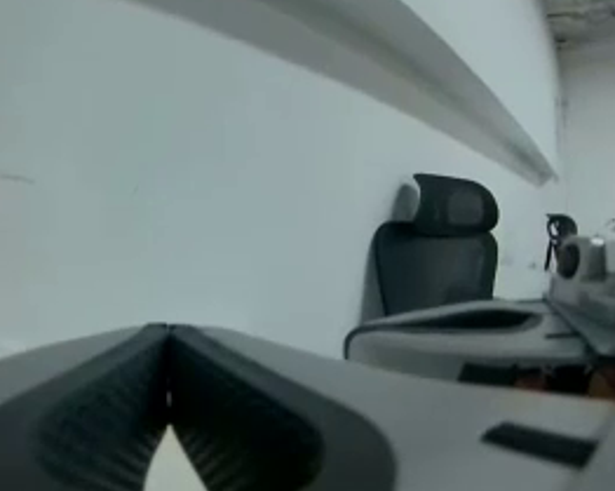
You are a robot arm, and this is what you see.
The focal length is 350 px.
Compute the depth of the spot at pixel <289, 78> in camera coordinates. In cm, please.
65.7 cm
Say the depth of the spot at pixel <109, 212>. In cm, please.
44.3 cm
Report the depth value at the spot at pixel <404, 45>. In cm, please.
89.1 cm
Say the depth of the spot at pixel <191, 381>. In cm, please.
9.7 cm
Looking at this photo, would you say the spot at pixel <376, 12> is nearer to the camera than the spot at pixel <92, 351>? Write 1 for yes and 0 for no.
0
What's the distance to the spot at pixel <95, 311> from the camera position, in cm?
46.0 cm
